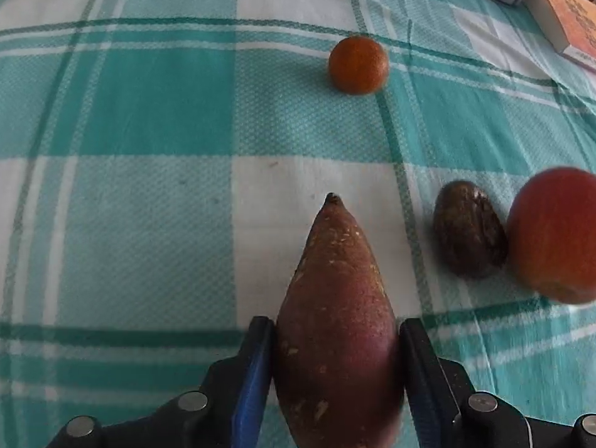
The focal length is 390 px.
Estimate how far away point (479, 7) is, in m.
0.298
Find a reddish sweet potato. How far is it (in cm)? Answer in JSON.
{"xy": [337, 372], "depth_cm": 9.4}
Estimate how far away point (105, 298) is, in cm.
12.7
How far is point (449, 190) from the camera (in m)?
0.166
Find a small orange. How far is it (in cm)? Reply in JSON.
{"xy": [358, 62], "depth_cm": 18.3}
